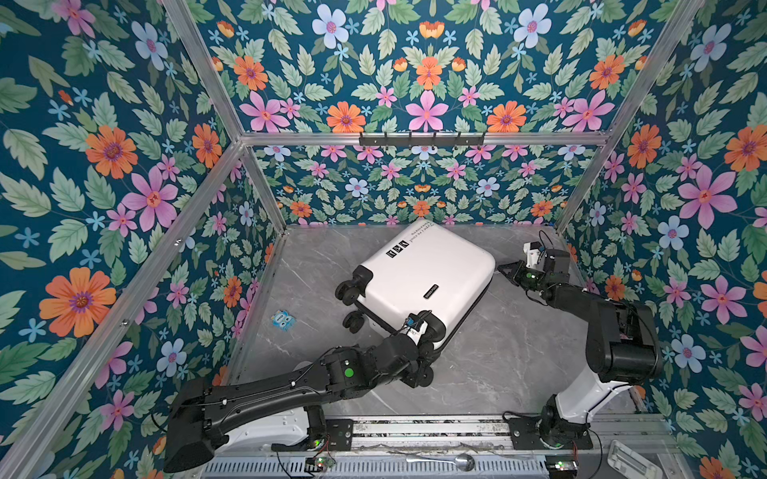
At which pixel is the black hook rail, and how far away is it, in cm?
(379, 139), 92.9 cm
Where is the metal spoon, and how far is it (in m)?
(465, 462), 0.687 m
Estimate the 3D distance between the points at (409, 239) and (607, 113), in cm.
71.7
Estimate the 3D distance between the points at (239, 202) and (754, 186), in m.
1.306
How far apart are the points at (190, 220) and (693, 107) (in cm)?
123.7
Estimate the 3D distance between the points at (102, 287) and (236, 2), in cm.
69.4
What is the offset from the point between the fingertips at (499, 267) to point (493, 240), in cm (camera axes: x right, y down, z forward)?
4.9, -9.8, 22.5
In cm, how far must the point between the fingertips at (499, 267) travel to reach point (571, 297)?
31.8
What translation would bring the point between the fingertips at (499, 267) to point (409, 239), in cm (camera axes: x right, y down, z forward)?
-29.7, -8.7, -7.3
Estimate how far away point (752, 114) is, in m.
0.577
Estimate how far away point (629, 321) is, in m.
0.534
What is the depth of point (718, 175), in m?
0.635
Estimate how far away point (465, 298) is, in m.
0.791
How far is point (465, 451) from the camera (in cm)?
73.0
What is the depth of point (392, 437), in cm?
76.5
